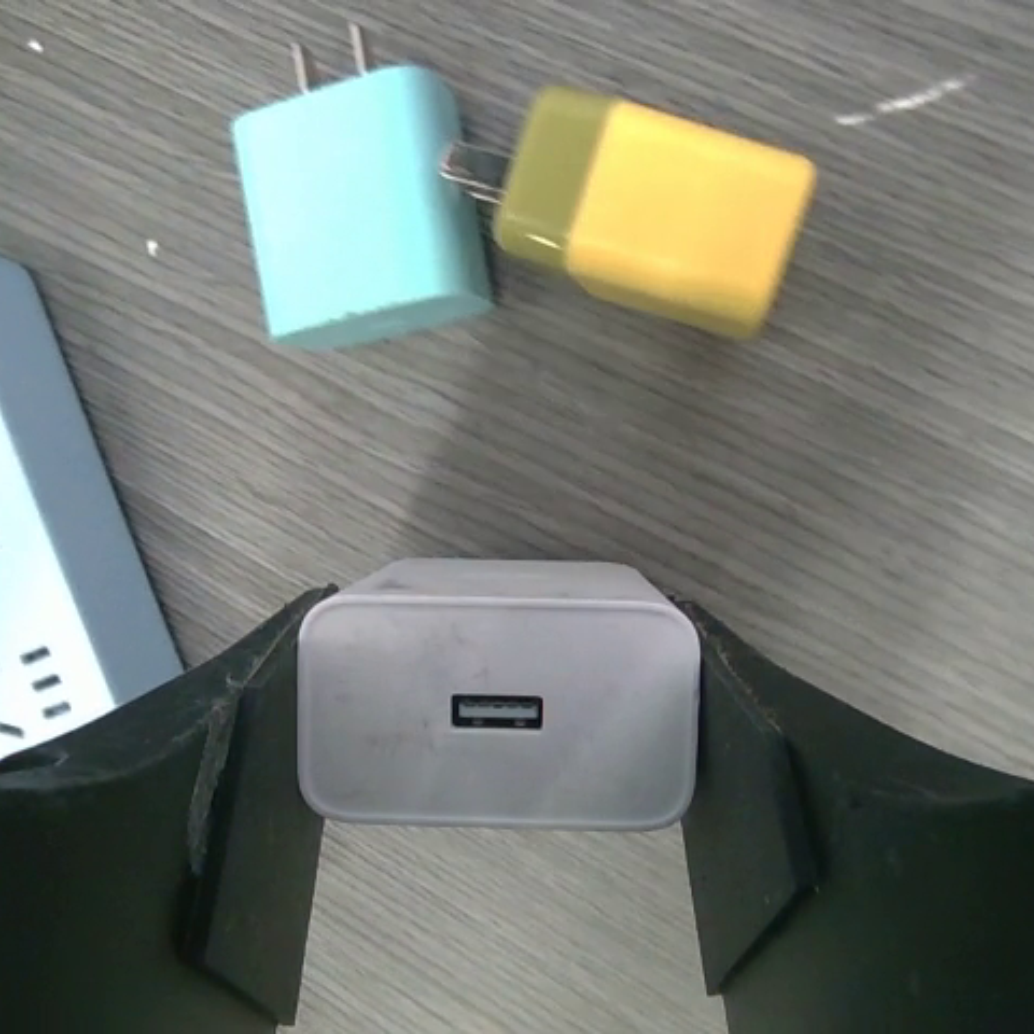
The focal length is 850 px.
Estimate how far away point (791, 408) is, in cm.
16.2
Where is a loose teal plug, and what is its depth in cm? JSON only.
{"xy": [365, 205], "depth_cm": 15.0}
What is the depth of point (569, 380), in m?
0.172
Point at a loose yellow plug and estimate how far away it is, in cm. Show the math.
Position in the image: (675, 210)
Edge pixels: (591, 292), (651, 107)
Apparent span = sqrt((651 - 591)^2 + (292 - 107)^2) = 194 px
True span ≈ 2.8 cm
Depth = focal length * true span / apparent span = 850 * 2.8 / 194 = 12.3 cm
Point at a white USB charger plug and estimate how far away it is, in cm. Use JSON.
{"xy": [498, 694], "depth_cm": 10.8}
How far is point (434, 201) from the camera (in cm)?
14.9
